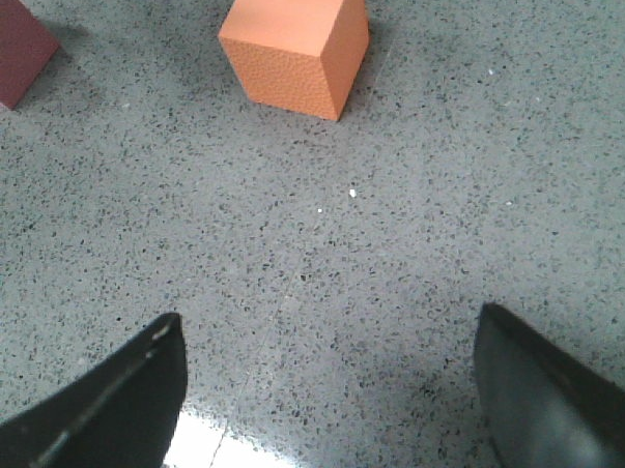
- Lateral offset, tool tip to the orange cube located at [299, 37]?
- Left by 19 millimeters
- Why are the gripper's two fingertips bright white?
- They aren't white; they're black.
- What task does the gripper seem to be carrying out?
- It seems to be approaching the blocks, probably to pick one up.
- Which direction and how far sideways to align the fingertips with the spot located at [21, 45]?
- Left by 208 millimeters
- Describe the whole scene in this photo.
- A grey, speckled surface fills most of the view, with an orange block near the top and part of a dark reddish block in the upper left corner. Two dark gripper fingers reach in from the bottom corners, with nothing held between them.
